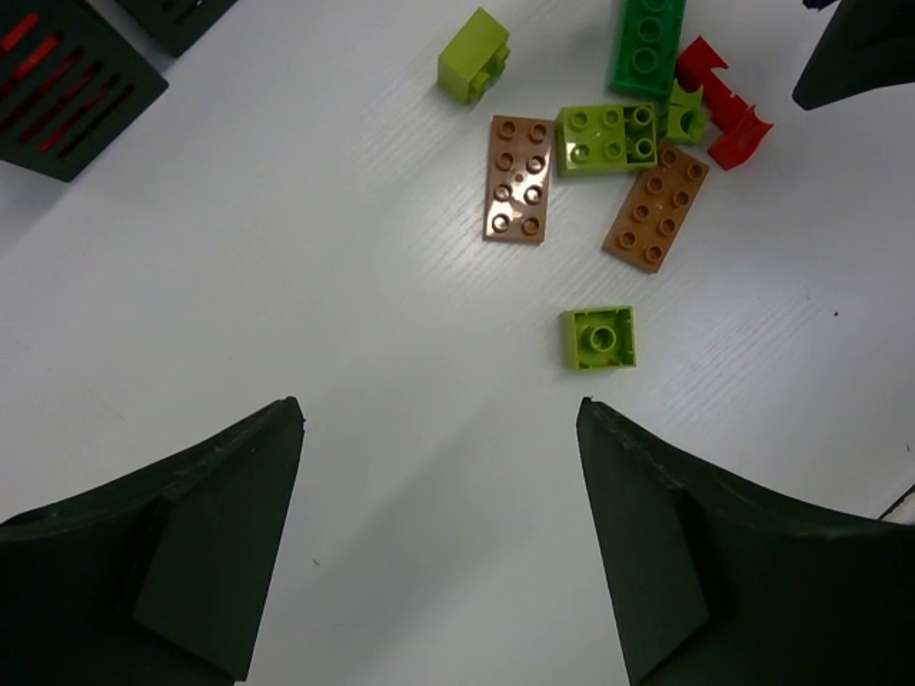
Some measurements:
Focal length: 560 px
[request] For my lab report, what is the width of the lone yellow-green block? (Unit: centimetres)
[reply] 4.1 cm.
[request] How far is the lone yellow-green block @ (475, 56) away from the black container @ (65, 86)? (Unit: centimetres)
[reply] 18.0 cm.
